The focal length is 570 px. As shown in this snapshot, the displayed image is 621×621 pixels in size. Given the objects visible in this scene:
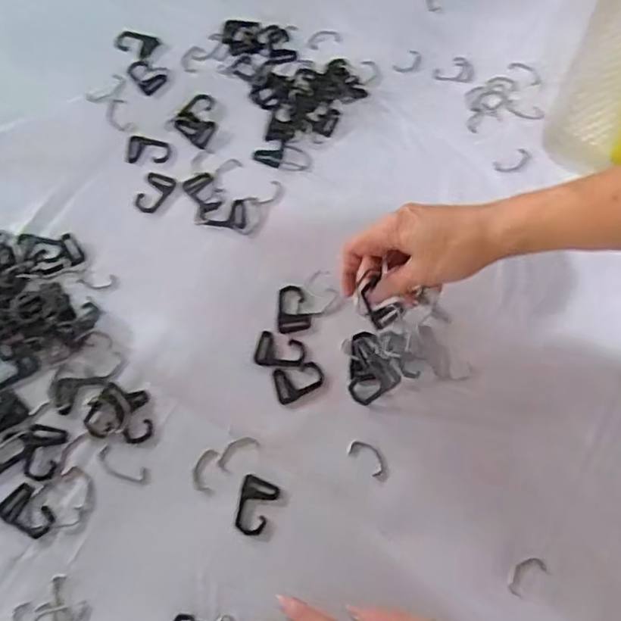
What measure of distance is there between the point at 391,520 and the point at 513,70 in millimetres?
466

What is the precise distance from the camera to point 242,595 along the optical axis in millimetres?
419

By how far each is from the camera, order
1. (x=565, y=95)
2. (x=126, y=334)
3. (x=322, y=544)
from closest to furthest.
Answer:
(x=322, y=544) < (x=126, y=334) < (x=565, y=95)

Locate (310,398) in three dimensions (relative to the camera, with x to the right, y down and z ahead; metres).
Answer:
(0.000, 0.073, 0.472)

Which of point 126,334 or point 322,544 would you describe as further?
point 126,334

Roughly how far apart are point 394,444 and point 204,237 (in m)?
0.248

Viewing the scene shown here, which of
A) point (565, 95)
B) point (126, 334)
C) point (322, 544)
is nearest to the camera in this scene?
point (322, 544)

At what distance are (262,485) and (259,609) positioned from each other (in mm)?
86

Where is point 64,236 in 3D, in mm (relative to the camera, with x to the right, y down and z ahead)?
(-220, -66, 513)

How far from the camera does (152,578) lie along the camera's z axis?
0.420 meters

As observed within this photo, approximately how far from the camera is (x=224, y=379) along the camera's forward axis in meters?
0.477

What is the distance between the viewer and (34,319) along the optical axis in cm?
47.6

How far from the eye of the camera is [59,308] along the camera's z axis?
0.484m

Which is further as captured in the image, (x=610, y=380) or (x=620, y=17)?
(x=620, y=17)

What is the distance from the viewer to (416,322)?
0.489 meters

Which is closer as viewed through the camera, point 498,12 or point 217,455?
point 217,455

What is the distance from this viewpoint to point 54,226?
1.696 feet

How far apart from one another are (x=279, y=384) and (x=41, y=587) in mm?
228

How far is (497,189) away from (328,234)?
0.173 m

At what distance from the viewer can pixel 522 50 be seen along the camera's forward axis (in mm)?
607

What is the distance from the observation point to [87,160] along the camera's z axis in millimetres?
544

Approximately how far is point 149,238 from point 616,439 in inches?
17.13

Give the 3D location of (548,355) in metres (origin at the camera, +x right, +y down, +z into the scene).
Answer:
(0.206, 0.039, 0.493)
